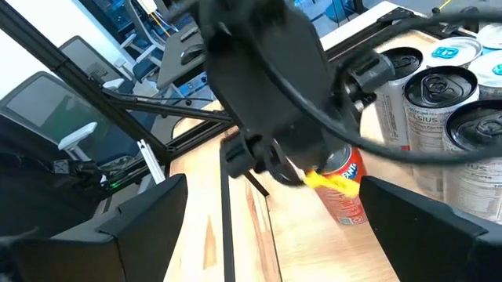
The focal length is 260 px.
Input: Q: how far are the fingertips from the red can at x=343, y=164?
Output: 7.0 inches
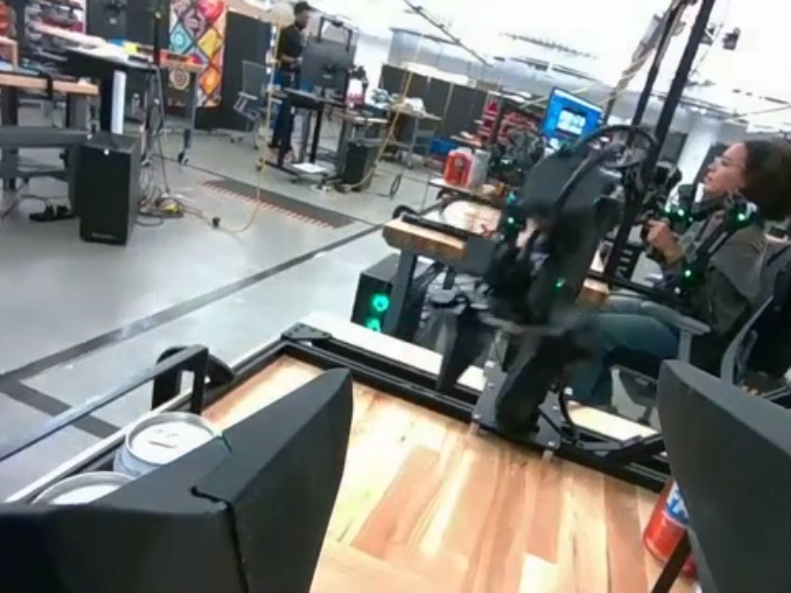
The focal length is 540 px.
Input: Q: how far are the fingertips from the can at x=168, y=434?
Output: 12.6 inches
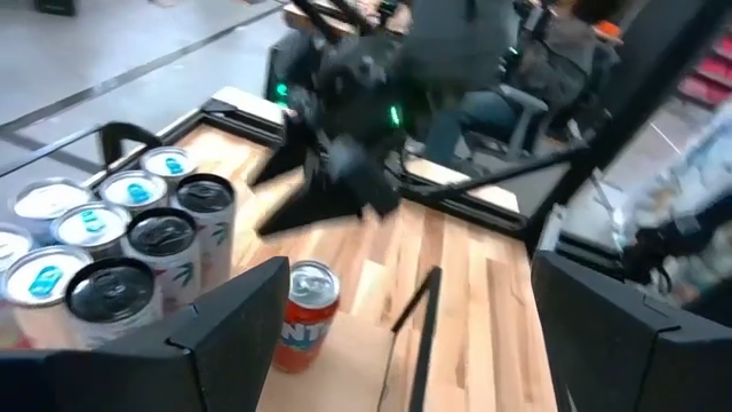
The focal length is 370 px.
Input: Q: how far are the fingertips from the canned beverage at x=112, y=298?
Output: 9.2 inches
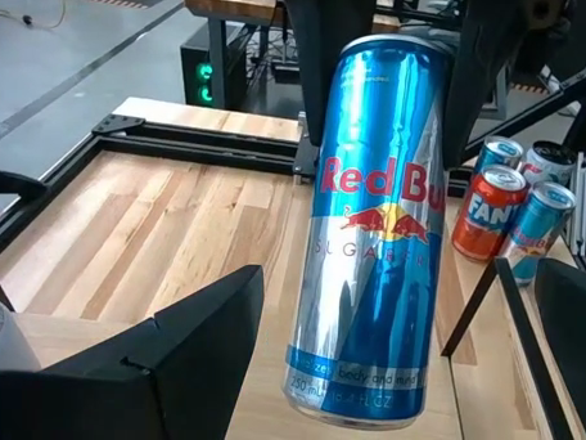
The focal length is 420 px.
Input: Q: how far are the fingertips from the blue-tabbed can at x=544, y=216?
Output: 16.5 inches
